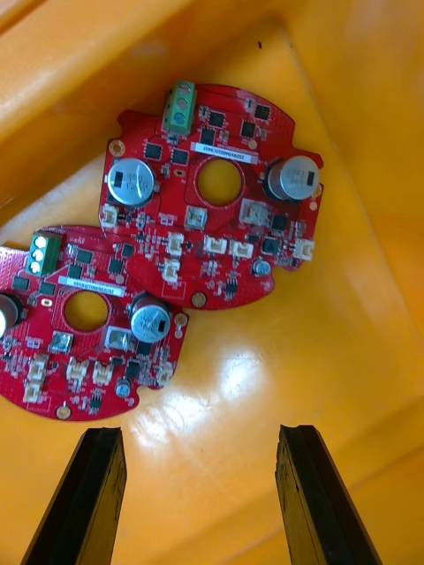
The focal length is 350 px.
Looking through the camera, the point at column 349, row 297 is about 181 mm away.
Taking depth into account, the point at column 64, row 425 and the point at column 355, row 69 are 204 mm apart.
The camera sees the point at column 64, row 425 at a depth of 182 mm.
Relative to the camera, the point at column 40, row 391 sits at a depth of 155 mm.
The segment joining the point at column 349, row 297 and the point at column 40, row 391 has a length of 157 mm.
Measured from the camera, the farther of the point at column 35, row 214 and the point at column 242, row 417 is the point at column 242, row 417.
